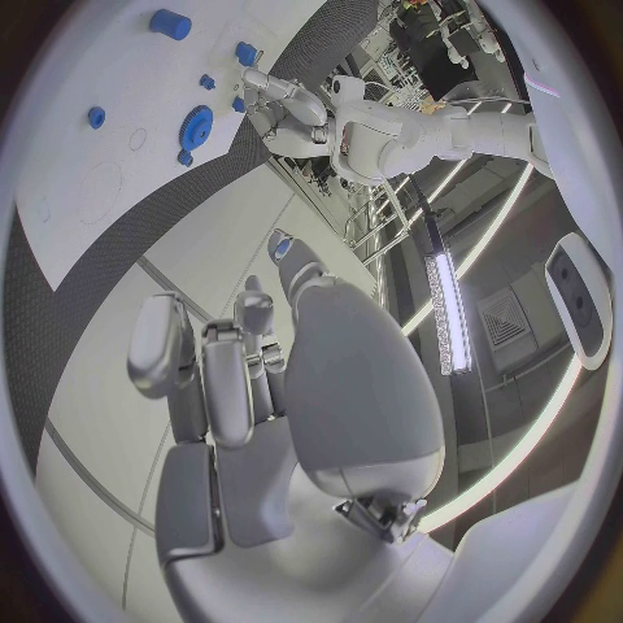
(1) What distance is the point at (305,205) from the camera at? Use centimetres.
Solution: 143.0 cm or so.
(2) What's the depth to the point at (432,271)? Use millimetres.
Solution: The point at (432,271) sits about 586 mm away.
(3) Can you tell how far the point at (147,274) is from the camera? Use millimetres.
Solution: It's roughly 827 mm from the lens.
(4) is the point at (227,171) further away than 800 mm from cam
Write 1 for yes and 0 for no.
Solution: 0
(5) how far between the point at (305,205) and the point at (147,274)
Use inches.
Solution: 50.4 in or so.
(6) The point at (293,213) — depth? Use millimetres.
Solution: Depth: 1420 mm.
